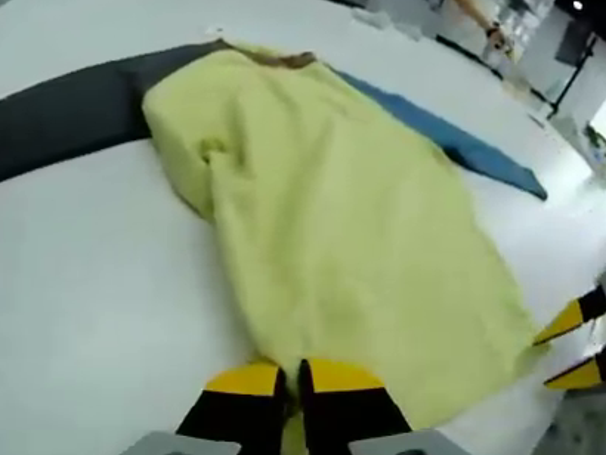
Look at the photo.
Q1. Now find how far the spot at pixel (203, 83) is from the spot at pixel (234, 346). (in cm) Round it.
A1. ~23 cm.

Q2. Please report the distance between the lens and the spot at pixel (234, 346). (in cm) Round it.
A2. ~14 cm.

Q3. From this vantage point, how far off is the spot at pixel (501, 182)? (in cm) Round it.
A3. ~38 cm.

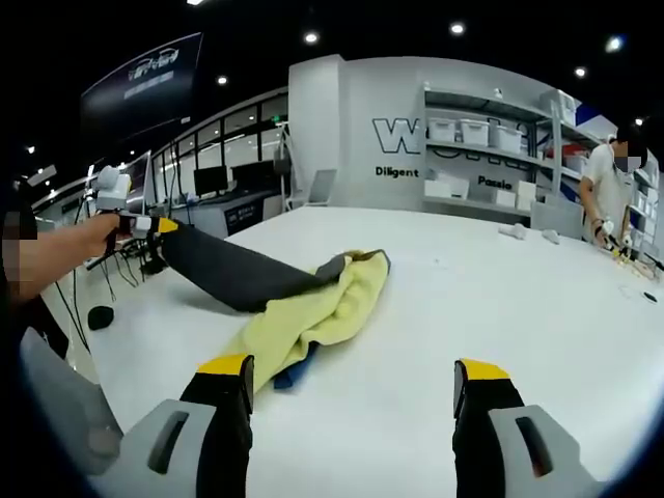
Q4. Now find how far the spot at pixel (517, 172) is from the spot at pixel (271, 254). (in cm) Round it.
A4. ~290 cm.

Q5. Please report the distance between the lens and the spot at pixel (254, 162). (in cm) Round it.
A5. ~348 cm.

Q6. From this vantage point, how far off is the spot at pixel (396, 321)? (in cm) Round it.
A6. ~31 cm.

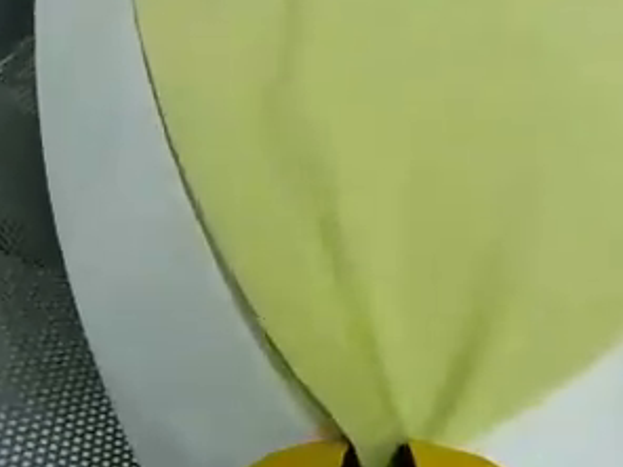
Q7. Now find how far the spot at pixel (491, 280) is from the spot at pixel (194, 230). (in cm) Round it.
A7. ~9 cm.

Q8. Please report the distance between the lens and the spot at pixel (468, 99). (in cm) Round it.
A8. ~14 cm.

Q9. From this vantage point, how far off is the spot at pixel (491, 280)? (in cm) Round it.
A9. ~13 cm.

